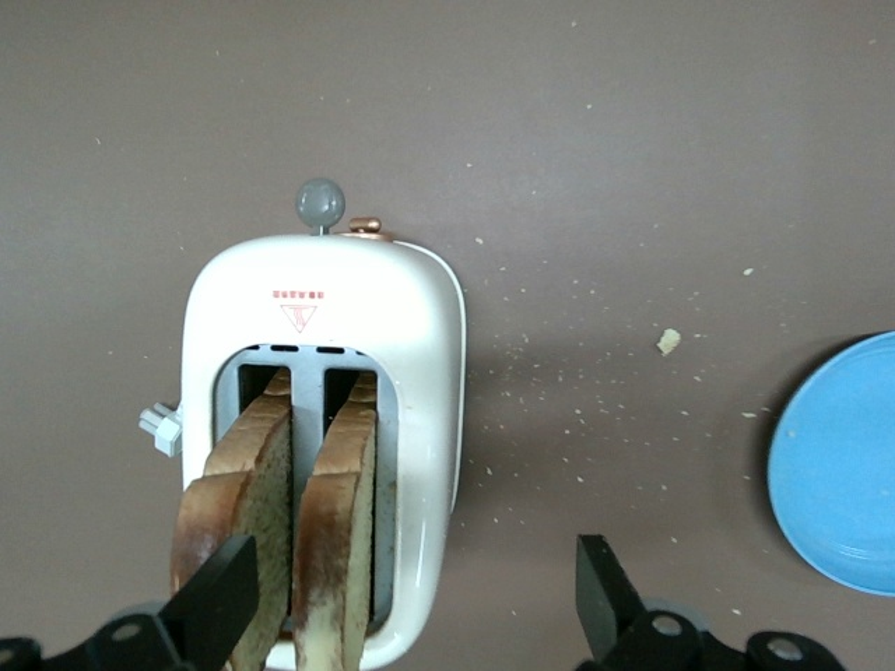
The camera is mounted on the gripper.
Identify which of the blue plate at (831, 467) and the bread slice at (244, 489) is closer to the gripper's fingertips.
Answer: the bread slice
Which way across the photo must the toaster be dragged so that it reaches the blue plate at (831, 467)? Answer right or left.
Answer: right
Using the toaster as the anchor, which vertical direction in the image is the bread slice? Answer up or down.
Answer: down
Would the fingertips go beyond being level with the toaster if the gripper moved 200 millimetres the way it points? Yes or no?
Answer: yes
